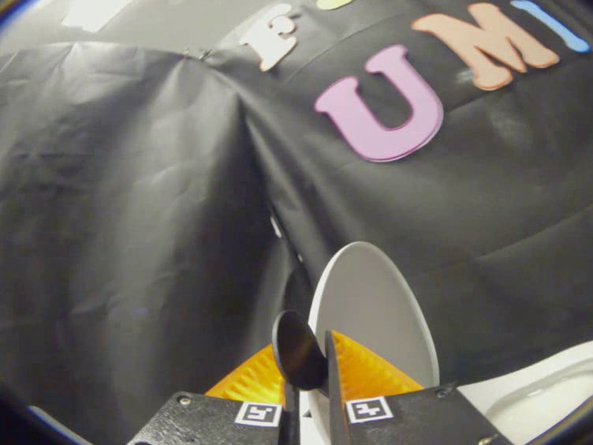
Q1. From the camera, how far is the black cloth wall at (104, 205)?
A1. Its depth is about 39.7 cm.

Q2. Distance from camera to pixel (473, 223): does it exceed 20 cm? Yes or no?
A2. yes

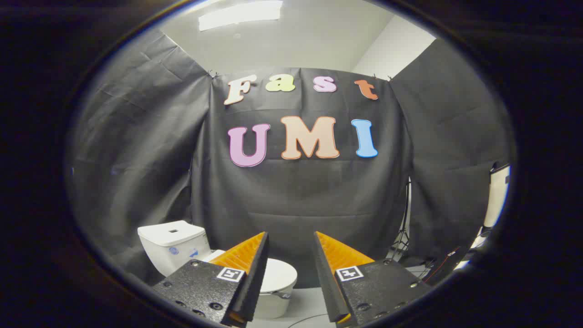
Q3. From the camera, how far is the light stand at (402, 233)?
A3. Its depth is about 87.9 cm.

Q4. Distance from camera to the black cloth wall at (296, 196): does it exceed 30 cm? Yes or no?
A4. yes

